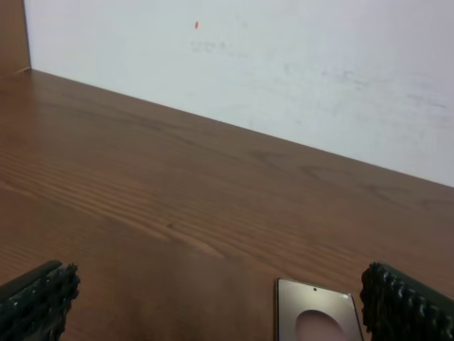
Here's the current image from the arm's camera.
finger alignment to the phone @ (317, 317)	right: 8.9 cm, then down: 17.1 cm
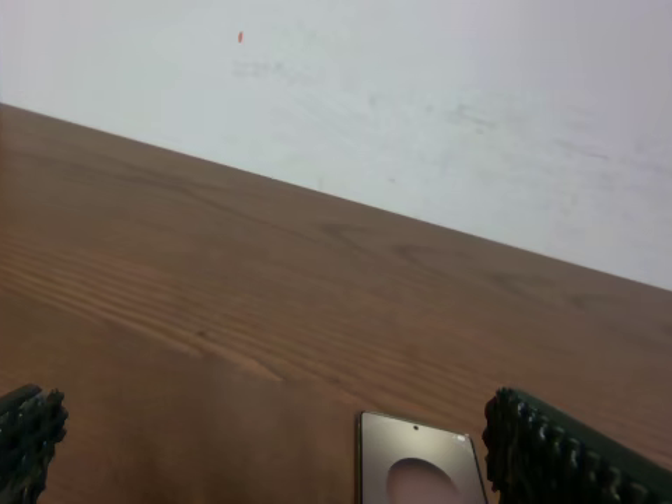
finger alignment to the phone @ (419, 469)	right: 9.0 cm, then down: 17.3 cm
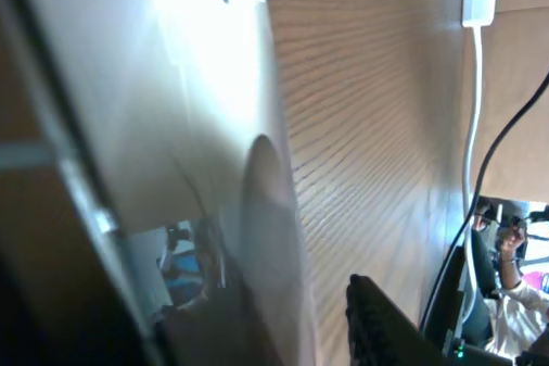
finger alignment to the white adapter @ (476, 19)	right: 18.4 cm, then up: 5.4 cm
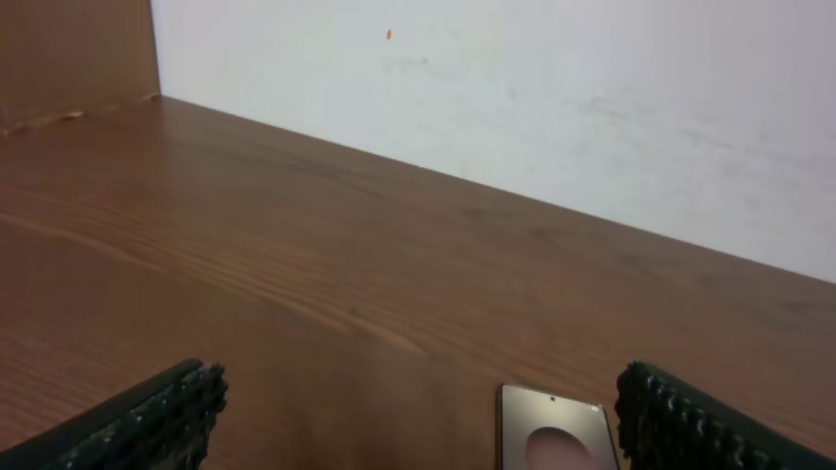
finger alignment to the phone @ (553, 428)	right: 8.8 cm, then down: 16.8 cm
